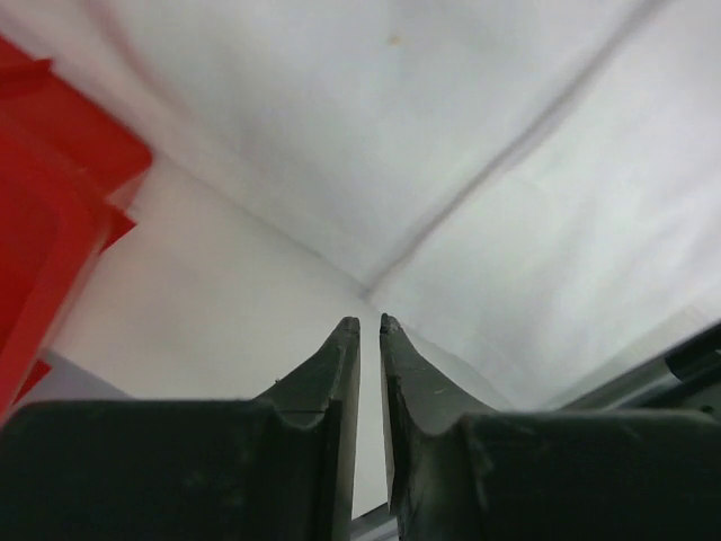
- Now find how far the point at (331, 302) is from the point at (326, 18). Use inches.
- 5.9 in
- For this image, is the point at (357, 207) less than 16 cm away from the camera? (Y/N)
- N
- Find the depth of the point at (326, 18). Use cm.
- 18.4 cm
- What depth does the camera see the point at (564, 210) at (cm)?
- 21.1 cm
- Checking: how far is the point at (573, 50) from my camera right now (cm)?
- 17.5 cm
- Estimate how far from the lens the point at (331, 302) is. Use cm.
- 26.6 cm
